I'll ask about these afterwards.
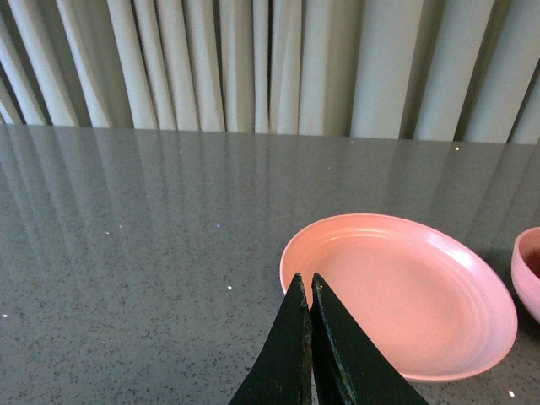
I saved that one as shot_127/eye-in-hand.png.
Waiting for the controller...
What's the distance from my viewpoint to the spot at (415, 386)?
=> 23.7cm
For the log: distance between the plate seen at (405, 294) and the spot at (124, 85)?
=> 64.0cm
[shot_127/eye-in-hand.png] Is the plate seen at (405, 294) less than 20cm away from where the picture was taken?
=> no
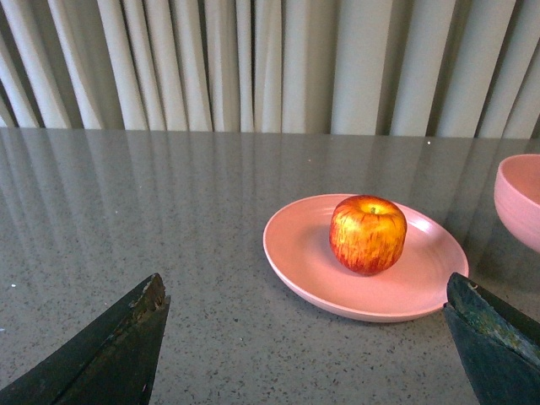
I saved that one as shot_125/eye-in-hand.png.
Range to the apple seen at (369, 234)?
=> 28.9cm
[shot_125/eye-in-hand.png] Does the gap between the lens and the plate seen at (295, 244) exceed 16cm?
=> yes
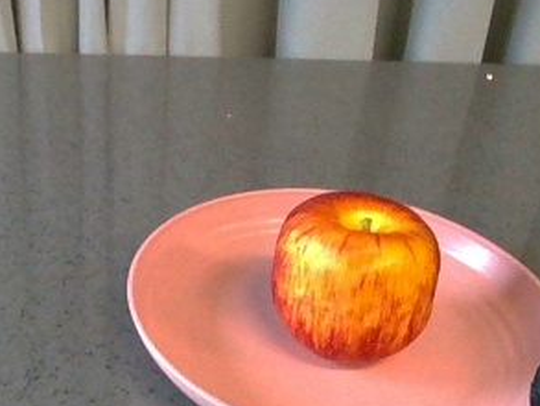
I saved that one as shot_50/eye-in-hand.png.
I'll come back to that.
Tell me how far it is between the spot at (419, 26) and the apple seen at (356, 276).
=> 51.1cm
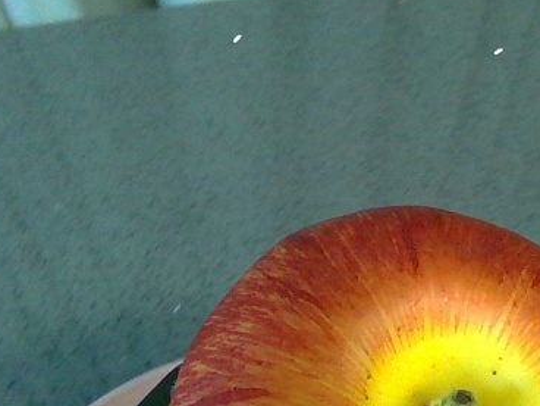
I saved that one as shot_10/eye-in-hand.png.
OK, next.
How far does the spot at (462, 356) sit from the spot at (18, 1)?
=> 46.6cm
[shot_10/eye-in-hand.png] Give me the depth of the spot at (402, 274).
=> 7.5cm
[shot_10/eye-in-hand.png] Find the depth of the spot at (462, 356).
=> 7.1cm
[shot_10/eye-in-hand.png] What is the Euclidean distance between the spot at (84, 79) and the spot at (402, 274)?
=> 38.1cm
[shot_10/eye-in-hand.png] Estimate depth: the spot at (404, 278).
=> 7.5cm
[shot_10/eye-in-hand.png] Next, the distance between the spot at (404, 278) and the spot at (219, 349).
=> 2.5cm
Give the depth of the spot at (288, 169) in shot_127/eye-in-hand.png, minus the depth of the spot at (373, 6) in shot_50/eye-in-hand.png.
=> -17.7cm
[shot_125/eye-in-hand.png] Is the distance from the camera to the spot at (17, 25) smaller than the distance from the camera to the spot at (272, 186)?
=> no
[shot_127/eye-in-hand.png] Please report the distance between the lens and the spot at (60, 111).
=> 69.1cm
